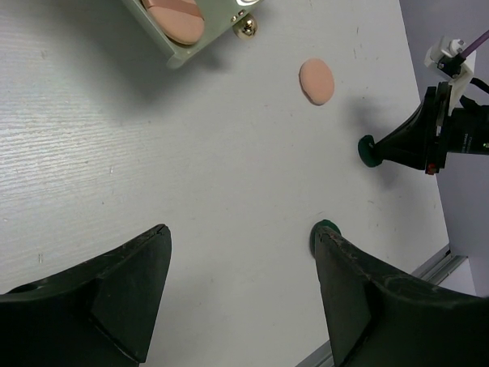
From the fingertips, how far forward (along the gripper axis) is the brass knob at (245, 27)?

About 21 centimetres.

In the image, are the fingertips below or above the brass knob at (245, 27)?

Below.

